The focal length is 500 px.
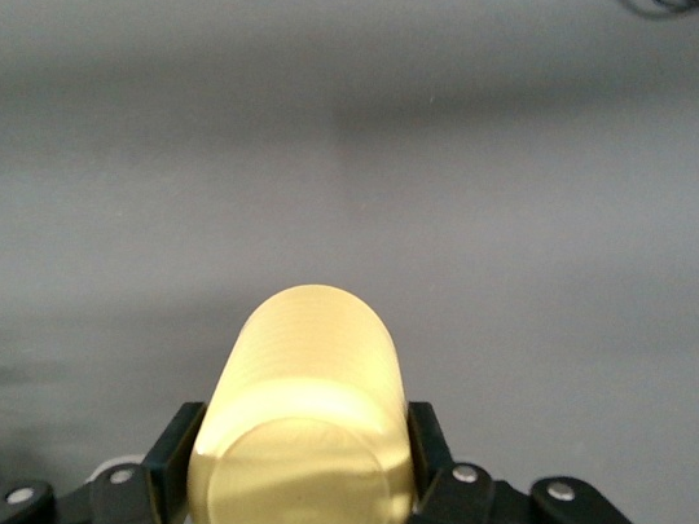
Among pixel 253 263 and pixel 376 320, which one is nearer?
pixel 376 320

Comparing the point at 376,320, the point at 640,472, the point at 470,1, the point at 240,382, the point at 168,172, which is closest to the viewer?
the point at 240,382

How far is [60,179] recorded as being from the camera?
0.449 m

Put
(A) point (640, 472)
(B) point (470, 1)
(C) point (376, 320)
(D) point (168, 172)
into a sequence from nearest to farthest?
(C) point (376, 320), (B) point (470, 1), (D) point (168, 172), (A) point (640, 472)

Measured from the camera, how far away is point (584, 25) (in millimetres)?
418

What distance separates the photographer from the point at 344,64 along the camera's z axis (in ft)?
1.402

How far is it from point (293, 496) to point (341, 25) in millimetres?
394

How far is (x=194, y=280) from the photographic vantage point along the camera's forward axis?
1.509ft

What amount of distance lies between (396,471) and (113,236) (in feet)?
1.339

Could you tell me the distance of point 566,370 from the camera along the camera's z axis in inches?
18.27

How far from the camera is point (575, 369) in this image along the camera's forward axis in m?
0.464

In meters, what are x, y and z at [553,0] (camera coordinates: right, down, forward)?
(0.168, -0.217, 0.415)

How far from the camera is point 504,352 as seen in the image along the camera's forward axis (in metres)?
0.463

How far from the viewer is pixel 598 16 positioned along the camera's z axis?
16.40 inches

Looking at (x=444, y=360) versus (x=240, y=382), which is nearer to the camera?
(x=240, y=382)

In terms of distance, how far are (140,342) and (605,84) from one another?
0.475m

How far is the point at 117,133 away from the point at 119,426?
0.927ft

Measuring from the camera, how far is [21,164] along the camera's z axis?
1.471 ft

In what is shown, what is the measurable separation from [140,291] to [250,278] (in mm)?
107

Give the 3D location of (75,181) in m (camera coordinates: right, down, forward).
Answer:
(-0.253, -0.074, 0.449)

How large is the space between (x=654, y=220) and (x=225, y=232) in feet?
1.236

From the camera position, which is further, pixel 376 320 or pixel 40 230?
pixel 40 230

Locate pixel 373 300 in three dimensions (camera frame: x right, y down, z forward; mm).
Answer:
(21, 35, 458)
